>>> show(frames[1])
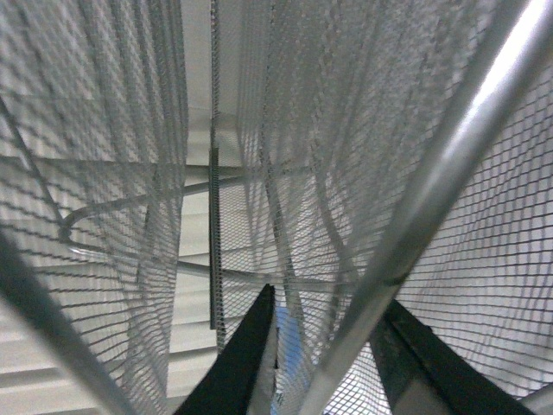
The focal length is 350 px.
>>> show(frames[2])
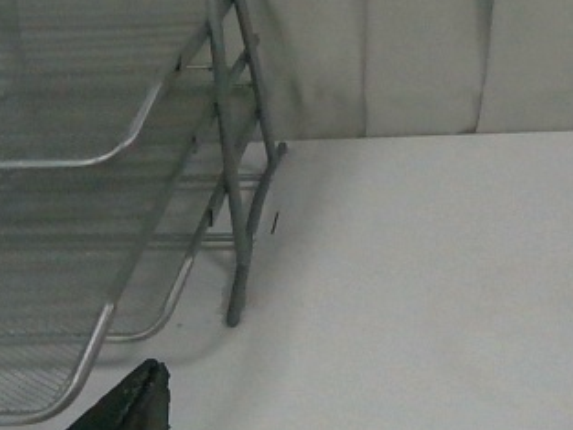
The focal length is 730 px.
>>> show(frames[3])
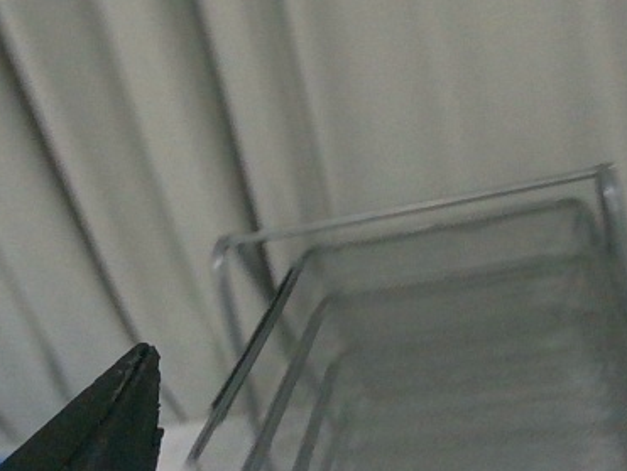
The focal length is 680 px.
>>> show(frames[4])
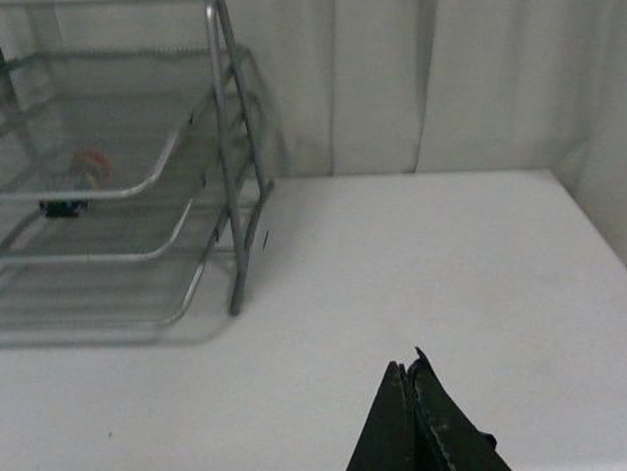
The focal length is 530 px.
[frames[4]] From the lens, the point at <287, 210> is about 67.0cm away.
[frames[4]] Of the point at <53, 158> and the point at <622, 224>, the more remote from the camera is the point at <622, 224>.
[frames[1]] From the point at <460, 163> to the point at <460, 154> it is 0.3cm.
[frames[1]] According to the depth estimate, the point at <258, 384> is 7.8cm from the camera.
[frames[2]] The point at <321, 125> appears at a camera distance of 75.3cm.
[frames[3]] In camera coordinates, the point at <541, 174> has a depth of 57.9cm.
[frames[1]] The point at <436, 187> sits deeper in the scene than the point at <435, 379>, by 3.7cm.
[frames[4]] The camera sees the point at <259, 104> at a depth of 68.7cm.
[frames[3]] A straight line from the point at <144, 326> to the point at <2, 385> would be 21.8cm long.
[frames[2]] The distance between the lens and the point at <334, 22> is 68.5cm.
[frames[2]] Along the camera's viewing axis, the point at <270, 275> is 56.9cm out.
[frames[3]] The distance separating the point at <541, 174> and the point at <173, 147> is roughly 32.7cm.
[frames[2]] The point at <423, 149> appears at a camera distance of 71.7cm.
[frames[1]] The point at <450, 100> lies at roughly 10.7cm from the camera.
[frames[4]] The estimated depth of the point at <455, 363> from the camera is 44.0cm.
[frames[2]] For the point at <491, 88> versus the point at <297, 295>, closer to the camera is the point at <297, 295>.
